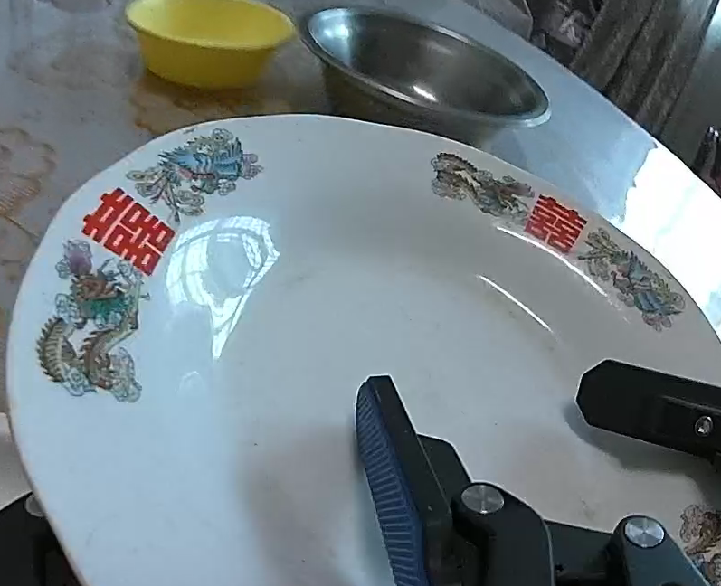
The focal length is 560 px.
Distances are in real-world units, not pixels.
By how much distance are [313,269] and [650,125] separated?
8.246ft

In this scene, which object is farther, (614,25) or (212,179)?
(614,25)

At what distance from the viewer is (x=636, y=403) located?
150 millimetres

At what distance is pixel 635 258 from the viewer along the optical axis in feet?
0.611

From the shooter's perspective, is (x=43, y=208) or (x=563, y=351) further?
(x=43, y=208)

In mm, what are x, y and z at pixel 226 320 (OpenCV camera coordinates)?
(-36, 8, 147)

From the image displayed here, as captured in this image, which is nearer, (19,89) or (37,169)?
(37,169)

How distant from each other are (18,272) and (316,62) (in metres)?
0.312

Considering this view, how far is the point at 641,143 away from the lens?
0.591 metres

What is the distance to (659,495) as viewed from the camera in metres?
0.141

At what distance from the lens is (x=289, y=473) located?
12.9 centimetres

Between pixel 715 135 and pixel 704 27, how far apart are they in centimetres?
62.1

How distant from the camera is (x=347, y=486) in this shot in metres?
0.133

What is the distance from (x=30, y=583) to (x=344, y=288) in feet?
0.426

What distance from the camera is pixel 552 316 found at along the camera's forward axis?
0.190m

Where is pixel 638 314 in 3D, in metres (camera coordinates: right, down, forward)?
(0.100, 0.009, 0.181)

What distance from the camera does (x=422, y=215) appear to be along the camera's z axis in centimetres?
19.3

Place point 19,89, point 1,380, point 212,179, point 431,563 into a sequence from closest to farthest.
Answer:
point 431,563 → point 212,179 → point 1,380 → point 19,89

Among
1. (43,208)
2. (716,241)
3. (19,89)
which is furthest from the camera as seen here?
(716,241)

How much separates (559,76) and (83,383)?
0.722 metres

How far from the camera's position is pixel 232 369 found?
14.1cm

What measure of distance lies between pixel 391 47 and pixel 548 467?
34.1 centimetres

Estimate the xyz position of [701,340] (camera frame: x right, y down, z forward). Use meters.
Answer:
(0.121, 0.019, 0.168)
